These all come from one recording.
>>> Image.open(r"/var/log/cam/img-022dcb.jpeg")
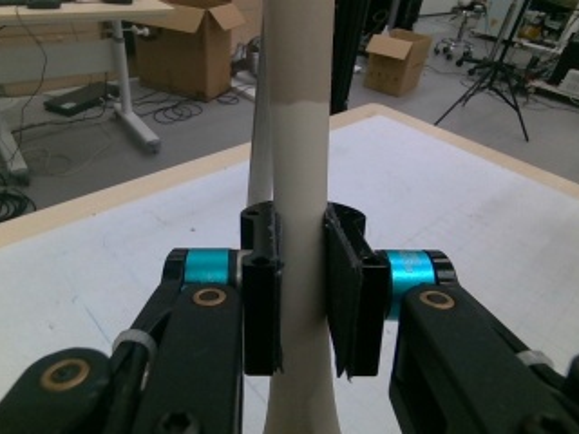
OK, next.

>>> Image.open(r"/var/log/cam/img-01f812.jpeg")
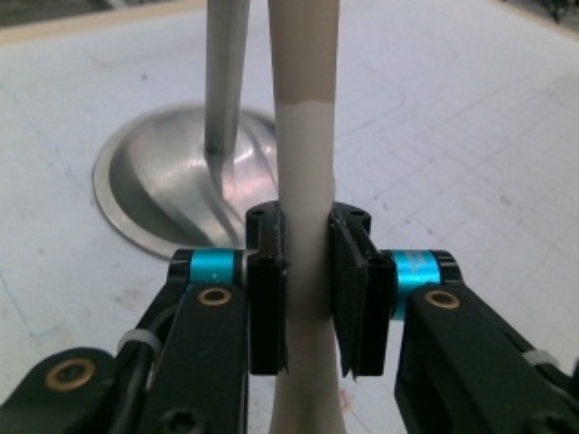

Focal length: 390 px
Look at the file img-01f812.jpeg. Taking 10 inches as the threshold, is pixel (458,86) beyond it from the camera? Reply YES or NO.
YES.
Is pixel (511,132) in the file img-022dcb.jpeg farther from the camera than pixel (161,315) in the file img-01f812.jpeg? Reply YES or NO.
YES.
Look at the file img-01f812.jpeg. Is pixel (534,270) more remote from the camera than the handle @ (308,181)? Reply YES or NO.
YES.
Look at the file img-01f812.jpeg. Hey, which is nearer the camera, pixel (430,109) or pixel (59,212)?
Pixel (59,212).
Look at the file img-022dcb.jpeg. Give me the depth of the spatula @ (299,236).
3.5 inches.
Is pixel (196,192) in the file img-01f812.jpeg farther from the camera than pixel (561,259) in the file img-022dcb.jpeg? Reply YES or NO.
NO.
